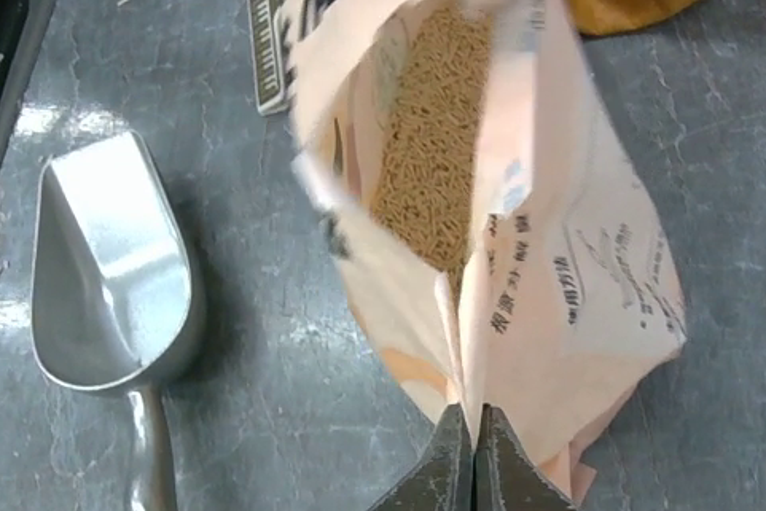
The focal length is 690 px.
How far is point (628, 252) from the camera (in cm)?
17.6
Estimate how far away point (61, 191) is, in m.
0.35
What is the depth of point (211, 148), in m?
0.38
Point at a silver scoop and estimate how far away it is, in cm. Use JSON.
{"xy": [118, 308], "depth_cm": 35.5}
